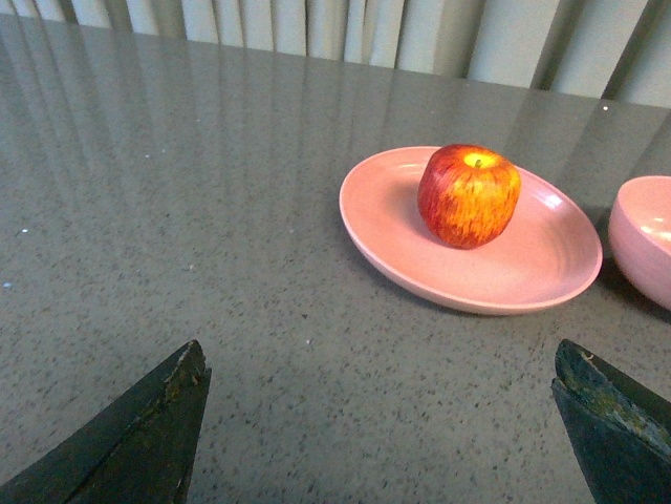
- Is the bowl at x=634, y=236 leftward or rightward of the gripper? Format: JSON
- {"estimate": "right"}
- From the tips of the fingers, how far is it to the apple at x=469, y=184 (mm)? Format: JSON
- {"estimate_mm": 207}
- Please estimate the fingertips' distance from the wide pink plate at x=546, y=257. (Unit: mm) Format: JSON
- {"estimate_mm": 264}
